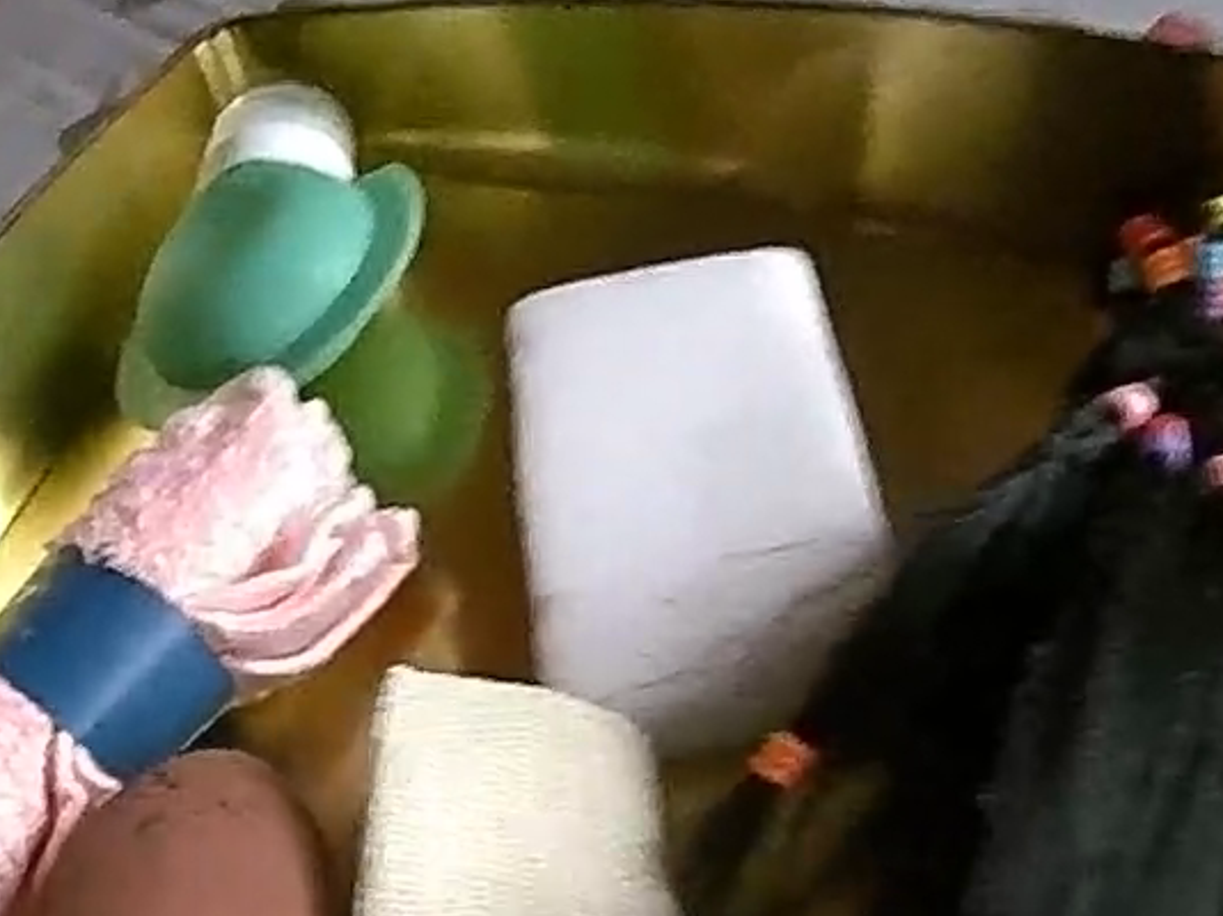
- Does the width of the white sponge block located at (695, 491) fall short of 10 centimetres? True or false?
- true
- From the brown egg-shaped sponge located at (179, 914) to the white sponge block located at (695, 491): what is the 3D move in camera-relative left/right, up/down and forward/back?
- 6.5 centimetres to the right, 5.8 centimetres up, 5.9 centimetres forward
